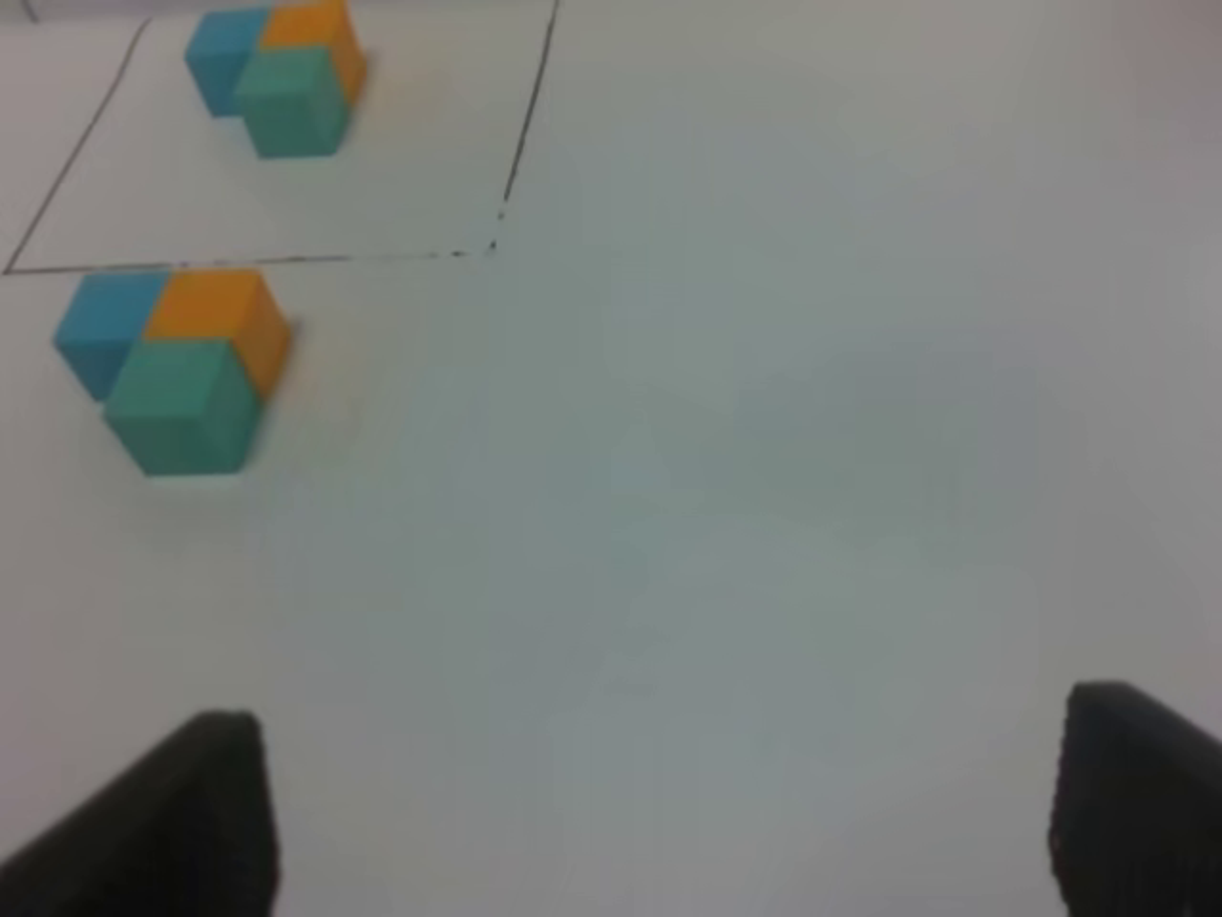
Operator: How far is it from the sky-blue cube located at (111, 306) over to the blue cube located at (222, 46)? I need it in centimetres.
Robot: 19.1
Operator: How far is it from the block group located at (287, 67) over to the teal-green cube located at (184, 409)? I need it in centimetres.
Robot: 22.6
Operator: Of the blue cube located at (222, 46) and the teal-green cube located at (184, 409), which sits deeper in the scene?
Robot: blue cube
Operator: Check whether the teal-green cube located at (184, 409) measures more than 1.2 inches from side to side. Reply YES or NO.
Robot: YES
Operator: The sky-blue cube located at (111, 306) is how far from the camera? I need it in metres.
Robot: 0.491
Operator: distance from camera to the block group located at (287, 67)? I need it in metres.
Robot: 0.590
